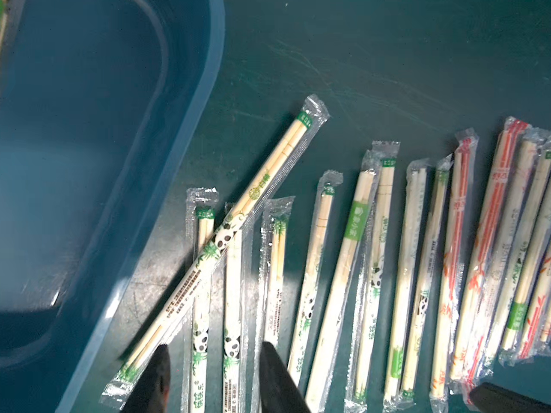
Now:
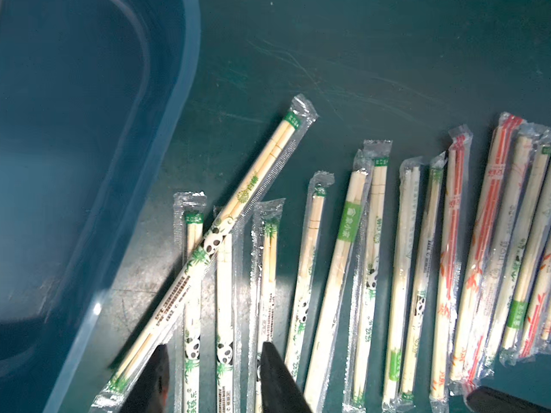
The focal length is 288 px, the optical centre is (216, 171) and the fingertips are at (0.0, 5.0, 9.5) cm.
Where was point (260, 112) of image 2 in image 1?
[272, 111]
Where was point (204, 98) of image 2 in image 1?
[218, 96]
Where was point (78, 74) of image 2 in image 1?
[98, 70]
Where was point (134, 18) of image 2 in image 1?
[154, 16]
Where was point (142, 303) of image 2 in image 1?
[153, 296]
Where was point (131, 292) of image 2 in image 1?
[142, 284]
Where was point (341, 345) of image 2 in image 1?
[345, 342]
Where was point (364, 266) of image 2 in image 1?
[370, 265]
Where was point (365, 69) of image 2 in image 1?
[376, 72]
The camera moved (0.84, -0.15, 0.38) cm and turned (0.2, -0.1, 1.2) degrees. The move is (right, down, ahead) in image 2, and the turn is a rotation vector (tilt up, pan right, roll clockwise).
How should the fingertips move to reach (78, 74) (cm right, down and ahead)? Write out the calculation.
In image 1: (98, 70)
Lens distortion: small
Without the rotation = (98, 70) rotated by (-0.2, 0.1, -1.2) degrees = (97, 74)
Shift in x = 97 - 78 = 19 px
Pixels from centre = 97 - 216 = -119 px
Depth = (focal length * move right - pixels from centre * move ahead) / shift = (288 * 0.84 - (-119) * 0.38) / 19 = (241.92 - (-45.22)) / 19 = 287.14 / 19 = 15.1 cm
Right of the camera: about -7.2 cm
Down from the camera: about -4.8 cm
Offset = (right, down, depth) - fingertips = (-7.2, -4.8, 15.1) - (0.0, 5.0, 9.5) = (-7.2, -9.8, 5.6) cm
Between the fingers? no
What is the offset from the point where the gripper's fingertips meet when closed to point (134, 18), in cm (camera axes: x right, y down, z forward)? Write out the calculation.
In image 1: (154, 16)
Lens distortion: small
Without the rotation = (154, 16) rotated by (-0.2, 0.1, -1.2) degrees = (151, 19)
Shift in x = 151 - 134 = 17 px
Pixels from centre = 151 - 216 = -65 px
Depth = (focal length * move right - pixels from centre * move ahead) / shift = (288 * 0.84 - (-65) * 0.38) / 17 = (241.92 - (-24.7)) / 17 = 266.62 / 17 = 15.7 cm
Right of the camera: about -4.5 cm
Down from the camera: about -7.8 cm
Offset = (right, down, depth) - fingertips = (-4.5, -7.8, 15.7) - (0.0, 5.0, 9.5) = (-4.5, -12.8, 6.2) cm
Between the fingers? no
